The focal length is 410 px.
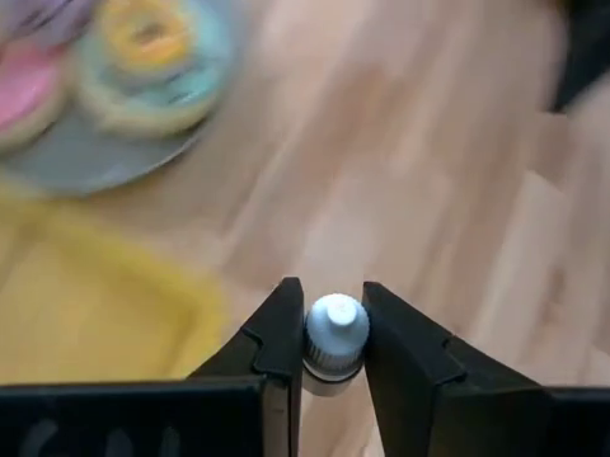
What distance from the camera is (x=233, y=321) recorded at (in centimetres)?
23.8

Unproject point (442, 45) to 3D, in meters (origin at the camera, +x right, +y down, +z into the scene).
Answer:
(0.106, -0.141, 0.316)

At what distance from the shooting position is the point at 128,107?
0.22 meters

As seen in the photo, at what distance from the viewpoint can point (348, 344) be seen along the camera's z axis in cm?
8.9

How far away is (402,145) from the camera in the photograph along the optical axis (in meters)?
0.29

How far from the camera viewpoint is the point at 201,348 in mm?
231

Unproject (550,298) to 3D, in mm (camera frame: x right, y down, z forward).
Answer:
(180, 52, 298)

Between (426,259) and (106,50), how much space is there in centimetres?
22.4

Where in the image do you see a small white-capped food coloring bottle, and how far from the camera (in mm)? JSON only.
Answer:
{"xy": [336, 335], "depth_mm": 88}

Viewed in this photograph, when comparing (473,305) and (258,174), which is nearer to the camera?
(258,174)

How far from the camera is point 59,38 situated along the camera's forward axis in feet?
0.66

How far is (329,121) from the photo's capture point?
28.0 centimetres

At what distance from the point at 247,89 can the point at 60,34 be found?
107mm

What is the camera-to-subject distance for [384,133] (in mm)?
289

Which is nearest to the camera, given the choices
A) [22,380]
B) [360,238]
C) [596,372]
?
[22,380]

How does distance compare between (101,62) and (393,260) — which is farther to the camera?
(393,260)

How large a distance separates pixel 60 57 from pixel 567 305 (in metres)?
0.36

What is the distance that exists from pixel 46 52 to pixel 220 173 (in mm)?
107
